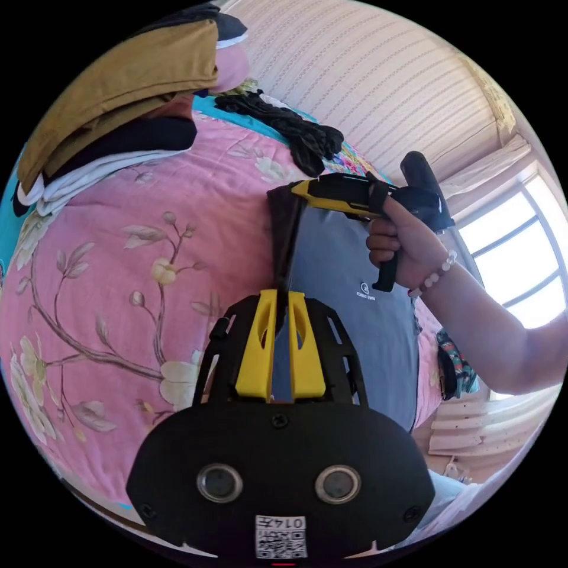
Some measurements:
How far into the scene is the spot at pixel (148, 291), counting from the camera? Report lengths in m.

0.143 m

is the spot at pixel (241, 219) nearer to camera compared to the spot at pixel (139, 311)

No

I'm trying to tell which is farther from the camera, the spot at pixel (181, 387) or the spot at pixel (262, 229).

The spot at pixel (262, 229)

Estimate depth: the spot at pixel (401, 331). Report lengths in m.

0.410 m

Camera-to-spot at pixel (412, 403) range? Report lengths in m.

0.336 m

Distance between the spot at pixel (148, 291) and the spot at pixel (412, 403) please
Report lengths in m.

0.651 m

